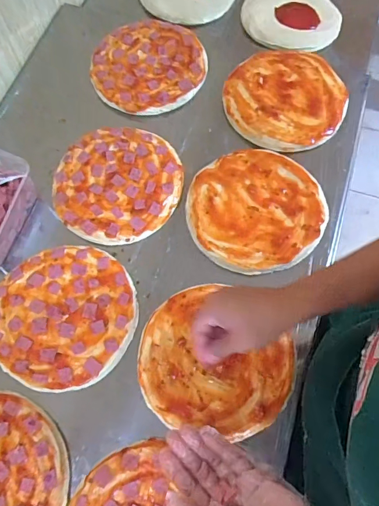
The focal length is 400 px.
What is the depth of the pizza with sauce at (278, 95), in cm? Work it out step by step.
Opposite edges: (222, 99), (349, 99)
True size ≈ 21.0 cm
Size in pixels = 349 − 222 = 127 px
Depth = focal length × true size ÷ size in pixels = 400 × 21.0 ÷ 127 = 66.1 cm
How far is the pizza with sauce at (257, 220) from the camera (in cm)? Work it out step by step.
Opposite edges: (185, 211), (329, 211)
True size ≈ 21.7 cm
Size in pixels = 329 − 185 = 144 px
Depth = focal length × true size ÷ size in pixels = 400 × 21.7 ÷ 144 = 60.3 cm
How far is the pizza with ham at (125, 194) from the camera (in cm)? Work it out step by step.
Opposite edges: (51, 186), (183, 186)
True size ≈ 20.7 cm
Size in pixels = 183 − 51 = 132 px
Depth = focal length × true size ÷ size in pixels = 400 × 20.7 ÷ 132 = 62.7 cm
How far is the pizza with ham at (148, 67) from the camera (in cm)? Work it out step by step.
Opposite edges: (90, 67), (207, 67)
True size ≈ 20.5 cm
Size in pixels = 207 − 90 = 117 px
Depth = focal length × true size ÷ size in pixels = 400 × 20.5 ÷ 117 = 70.1 cm
